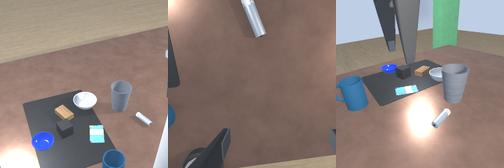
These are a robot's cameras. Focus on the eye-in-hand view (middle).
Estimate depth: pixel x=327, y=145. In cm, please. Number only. 35.9
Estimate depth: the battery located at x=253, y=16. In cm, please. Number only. 28.7
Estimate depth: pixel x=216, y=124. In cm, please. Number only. 36.9
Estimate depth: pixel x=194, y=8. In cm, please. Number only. 31.3
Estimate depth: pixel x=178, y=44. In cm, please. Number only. 33.3
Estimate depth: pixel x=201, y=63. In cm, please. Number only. 33.8
